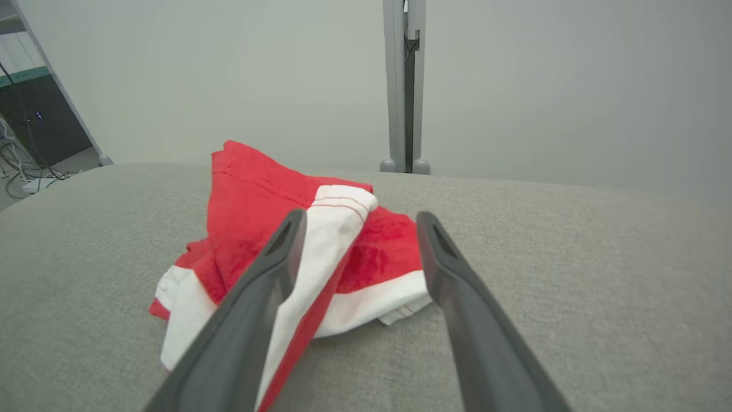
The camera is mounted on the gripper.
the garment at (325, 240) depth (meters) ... 0.137
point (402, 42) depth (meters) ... 0.533
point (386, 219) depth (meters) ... 0.209
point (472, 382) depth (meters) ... 0.061
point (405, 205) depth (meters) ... 0.289
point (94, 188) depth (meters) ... 0.409
